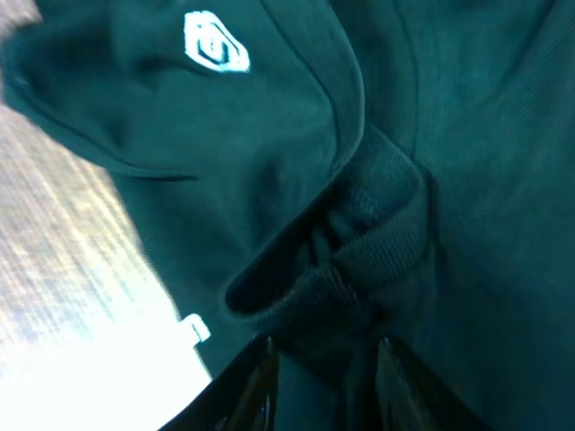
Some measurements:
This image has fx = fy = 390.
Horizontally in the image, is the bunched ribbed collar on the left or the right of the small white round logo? right
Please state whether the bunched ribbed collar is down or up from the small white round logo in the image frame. down
